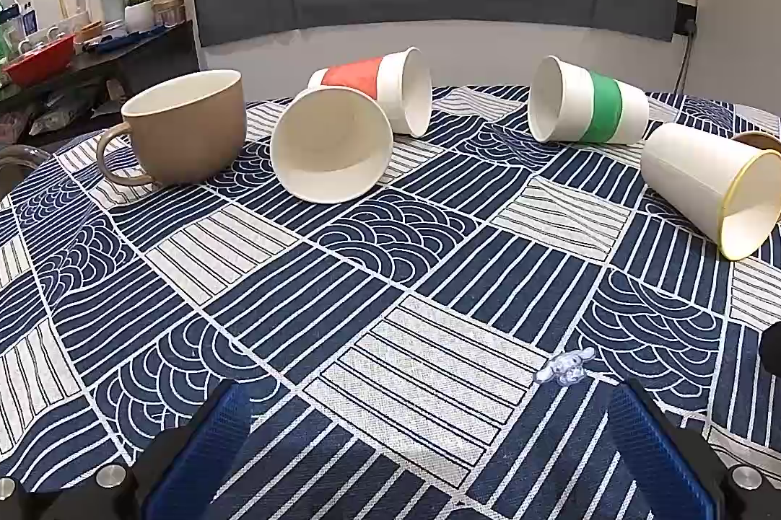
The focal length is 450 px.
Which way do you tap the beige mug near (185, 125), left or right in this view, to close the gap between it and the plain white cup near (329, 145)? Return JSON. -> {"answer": "right"}
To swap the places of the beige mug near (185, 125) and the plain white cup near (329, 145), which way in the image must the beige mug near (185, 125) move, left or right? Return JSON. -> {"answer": "right"}
